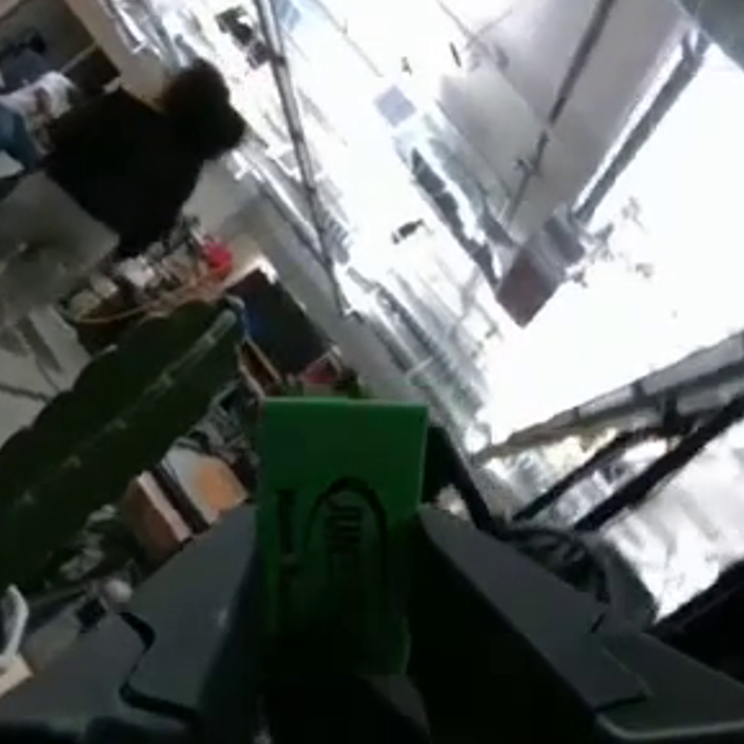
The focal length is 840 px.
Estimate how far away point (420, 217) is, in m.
5.372
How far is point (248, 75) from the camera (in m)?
5.532
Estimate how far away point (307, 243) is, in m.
5.581
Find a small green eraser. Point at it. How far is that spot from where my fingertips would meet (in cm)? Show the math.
Where the fingertips would meet: pixel (347, 549), depth ≈ 11.0 cm
Small green eraser: pixel (338, 531), depth ≈ 10.1 cm
Ahead = object depth − fingertip depth = 10.1 − 11.0 = -0.9 cm
Right of the fingertips ≈ -0.2 cm
Down from the fingertips ≈ -0.3 cm
Total distance = √(ahead² + right² + down²) = √((-0.9)² + (-0.2)² + (-0.3)²) = 1.0 cm
